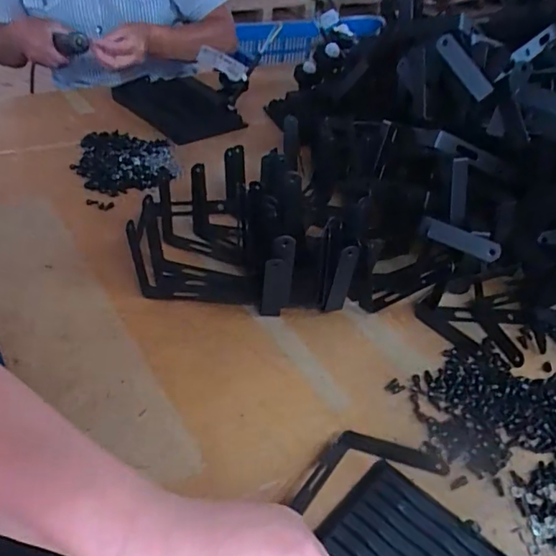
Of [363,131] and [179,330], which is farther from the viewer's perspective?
[363,131]

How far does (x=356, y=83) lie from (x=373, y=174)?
19.0 centimetres

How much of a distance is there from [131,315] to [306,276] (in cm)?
18.1

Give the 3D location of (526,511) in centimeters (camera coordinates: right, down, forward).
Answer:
(18.3, 17.2, 38.2)

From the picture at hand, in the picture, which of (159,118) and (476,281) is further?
(159,118)

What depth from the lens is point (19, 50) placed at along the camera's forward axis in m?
0.97

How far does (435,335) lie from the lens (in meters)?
0.51

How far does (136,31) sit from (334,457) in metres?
0.74

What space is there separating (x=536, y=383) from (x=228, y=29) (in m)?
0.84

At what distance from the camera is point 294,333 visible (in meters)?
0.49

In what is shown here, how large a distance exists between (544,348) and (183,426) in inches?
14.03

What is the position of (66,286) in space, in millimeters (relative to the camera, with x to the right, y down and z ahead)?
(-209, 9, 511)

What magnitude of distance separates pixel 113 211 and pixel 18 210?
109 mm

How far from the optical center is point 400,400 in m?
0.45

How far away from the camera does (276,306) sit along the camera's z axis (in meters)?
0.51

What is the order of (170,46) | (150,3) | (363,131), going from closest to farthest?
(363,131)
(170,46)
(150,3)

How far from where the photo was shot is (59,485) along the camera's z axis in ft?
0.79

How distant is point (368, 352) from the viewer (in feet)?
1.61

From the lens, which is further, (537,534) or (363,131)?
(363,131)

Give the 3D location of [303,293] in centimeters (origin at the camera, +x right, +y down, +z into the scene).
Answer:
(2.6, 1.6, 53.1)

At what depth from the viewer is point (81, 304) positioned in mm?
496

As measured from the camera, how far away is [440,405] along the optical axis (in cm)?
45.0

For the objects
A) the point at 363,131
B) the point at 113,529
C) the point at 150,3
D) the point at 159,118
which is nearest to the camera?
the point at 113,529
